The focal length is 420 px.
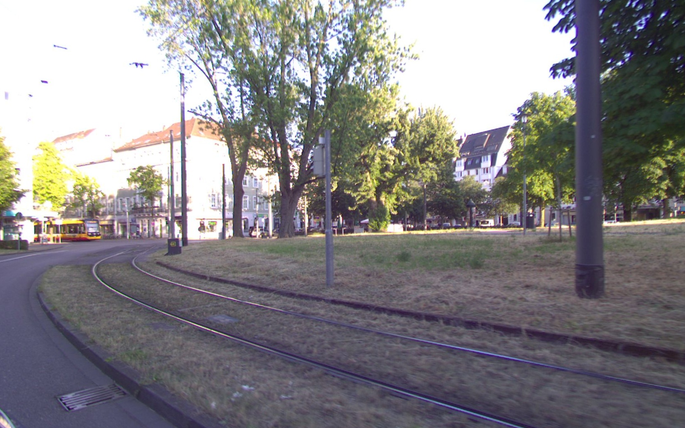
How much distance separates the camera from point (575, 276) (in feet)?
25.7

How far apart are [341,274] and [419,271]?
6.02 feet

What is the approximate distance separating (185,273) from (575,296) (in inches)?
430

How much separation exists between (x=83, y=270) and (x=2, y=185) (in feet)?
73.3

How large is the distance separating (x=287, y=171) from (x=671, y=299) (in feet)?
67.3

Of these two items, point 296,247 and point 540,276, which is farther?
point 296,247

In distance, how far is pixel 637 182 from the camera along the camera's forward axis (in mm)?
39898

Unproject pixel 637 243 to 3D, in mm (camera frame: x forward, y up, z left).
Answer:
(12810, -873, -9132)

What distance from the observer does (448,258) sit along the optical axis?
39.7ft

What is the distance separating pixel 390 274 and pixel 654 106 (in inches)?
225

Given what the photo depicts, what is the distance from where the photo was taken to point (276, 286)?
9.37 metres

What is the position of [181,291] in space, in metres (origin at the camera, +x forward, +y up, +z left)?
(9.74, -1.75, 3.75)

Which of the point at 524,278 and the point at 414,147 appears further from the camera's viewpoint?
the point at 414,147

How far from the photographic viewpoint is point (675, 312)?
520 cm

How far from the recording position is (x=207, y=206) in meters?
74.3

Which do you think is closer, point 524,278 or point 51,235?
point 524,278

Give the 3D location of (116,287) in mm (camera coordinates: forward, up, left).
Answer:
(10926, -1870, 5897)

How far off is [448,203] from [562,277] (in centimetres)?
6095

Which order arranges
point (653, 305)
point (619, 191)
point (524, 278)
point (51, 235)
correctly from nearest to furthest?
point (653, 305) → point (524, 278) → point (619, 191) → point (51, 235)

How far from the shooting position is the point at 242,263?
13572 mm

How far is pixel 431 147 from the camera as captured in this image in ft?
158

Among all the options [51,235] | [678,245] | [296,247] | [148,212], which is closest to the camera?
[678,245]

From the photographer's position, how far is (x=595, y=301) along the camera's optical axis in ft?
19.4
